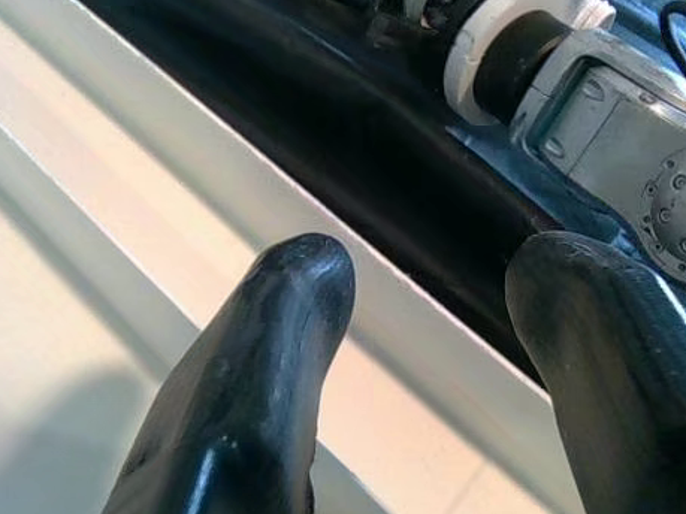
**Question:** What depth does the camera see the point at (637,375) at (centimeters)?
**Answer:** Roughly 6.3 cm from the viewpoint.

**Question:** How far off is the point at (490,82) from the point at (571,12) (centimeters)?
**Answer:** About 4.6 cm apart.

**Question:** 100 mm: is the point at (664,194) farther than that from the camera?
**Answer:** Yep

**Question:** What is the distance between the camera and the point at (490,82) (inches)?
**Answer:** I'd say 9.3 in.

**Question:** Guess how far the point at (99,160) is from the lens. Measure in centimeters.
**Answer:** About 20.4 cm.

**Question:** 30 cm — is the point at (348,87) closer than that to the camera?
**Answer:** Yep

